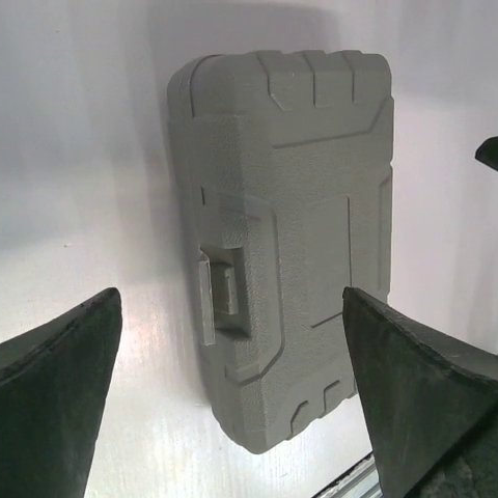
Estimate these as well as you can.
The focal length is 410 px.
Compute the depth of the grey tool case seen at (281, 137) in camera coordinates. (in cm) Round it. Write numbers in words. Seventeen centimetres.
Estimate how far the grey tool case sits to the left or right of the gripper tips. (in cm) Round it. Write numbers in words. Right two centimetres.
